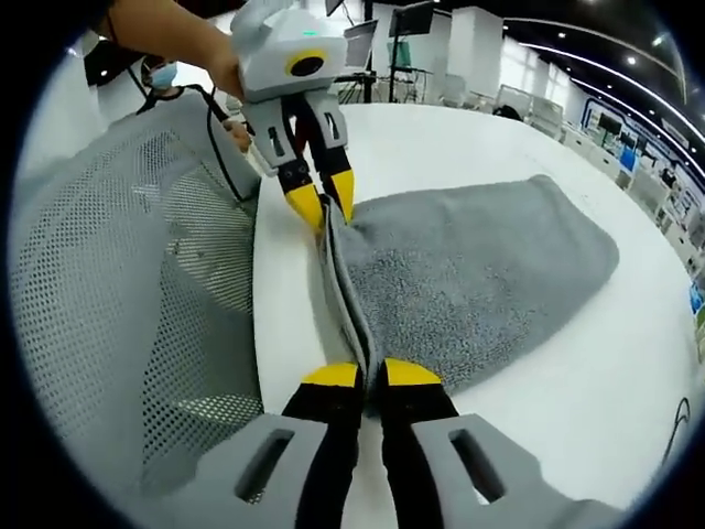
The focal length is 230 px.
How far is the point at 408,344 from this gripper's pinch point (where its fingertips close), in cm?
1.7

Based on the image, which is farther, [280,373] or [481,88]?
[481,88]

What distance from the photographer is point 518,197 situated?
228 mm

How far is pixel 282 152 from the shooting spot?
0.546ft

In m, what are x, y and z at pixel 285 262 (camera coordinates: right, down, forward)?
(-0.065, 0.003, 0.185)

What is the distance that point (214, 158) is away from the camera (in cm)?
22.3

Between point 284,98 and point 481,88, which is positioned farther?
point 481,88

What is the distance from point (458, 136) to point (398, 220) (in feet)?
1.331

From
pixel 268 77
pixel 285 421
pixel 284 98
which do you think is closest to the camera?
pixel 285 421

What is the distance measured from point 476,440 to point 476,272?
14.3 centimetres

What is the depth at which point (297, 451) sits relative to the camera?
4.4 centimetres

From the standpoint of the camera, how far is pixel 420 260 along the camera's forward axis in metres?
0.178

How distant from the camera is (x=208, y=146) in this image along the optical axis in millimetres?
217

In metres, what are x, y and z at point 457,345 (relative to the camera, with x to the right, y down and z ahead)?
(0.059, 0.055, 0.133)

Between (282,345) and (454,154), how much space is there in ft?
1.281

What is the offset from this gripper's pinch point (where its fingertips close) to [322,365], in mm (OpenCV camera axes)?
(-37, 9, 1)

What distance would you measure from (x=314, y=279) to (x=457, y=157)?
332 millimetres

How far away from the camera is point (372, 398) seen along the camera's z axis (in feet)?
0.325

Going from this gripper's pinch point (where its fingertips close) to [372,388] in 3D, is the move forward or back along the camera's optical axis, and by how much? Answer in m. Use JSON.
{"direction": "back", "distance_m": 0.027}

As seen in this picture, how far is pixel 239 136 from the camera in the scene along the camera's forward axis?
0.799 metres

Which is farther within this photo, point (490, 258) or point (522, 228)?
point (522, 228)

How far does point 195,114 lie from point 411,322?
325mm

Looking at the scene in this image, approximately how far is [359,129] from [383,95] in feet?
6.298

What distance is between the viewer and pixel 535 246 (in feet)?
0.614

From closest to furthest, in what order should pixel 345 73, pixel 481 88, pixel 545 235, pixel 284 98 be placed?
pixel 284 98 < pixel 545 235 < pixel 345 73 < pixel 481 88

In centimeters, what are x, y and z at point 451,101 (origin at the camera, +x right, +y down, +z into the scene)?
(123.8, -225.0, 263.6)

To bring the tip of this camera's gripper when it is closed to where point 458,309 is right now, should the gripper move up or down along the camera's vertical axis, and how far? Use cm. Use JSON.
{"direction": "up", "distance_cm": 2.1}
